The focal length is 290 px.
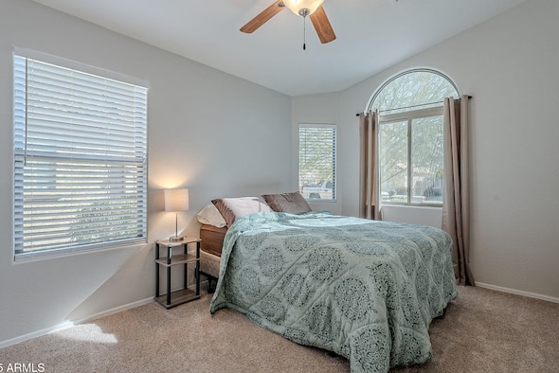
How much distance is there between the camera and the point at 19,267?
6.90 ft

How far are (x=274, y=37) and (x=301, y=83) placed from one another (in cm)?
124

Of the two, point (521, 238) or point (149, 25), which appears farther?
point (521, 238)

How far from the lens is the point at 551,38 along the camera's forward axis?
2.78m

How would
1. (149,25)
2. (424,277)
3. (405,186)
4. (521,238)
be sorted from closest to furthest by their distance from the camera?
(424,277) < (149,25) < (521,238) < (405,186)

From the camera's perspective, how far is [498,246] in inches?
123

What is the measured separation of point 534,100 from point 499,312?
2.12 meters

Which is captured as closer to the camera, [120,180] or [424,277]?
[424,277]

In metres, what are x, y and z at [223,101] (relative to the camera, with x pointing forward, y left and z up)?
(3.56, 0.71, 1.06)

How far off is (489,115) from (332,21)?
2.04m

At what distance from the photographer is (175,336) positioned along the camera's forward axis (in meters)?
2.17

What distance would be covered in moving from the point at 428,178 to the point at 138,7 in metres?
3.63

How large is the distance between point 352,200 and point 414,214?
888 mm

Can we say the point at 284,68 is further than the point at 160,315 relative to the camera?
Yes

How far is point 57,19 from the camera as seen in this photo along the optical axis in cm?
228

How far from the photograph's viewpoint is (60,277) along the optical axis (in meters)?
2.29

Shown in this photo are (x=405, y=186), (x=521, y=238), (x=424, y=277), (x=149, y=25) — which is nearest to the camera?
(x=424, y=277)

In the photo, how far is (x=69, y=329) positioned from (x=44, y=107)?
177 centimetres

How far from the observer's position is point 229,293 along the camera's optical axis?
2.65m

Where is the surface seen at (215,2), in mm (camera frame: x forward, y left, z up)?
(2303, 520, 1498)

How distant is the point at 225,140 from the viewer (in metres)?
3.59

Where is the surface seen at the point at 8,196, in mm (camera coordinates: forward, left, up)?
(2075, 1975, -72)

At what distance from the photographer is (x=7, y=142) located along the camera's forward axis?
206 centimetres
